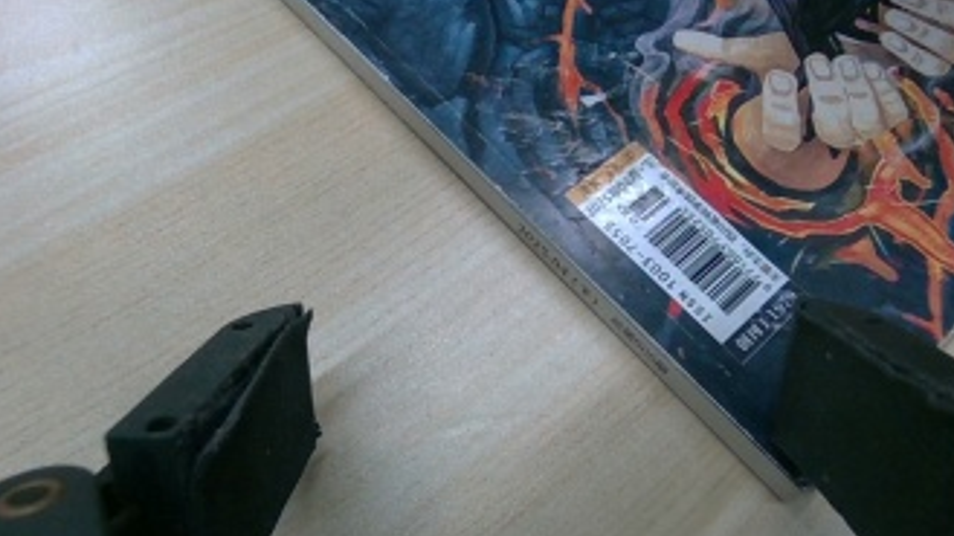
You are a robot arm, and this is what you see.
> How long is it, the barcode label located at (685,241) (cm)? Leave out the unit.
3.9
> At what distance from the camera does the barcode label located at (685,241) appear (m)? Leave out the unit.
0.114
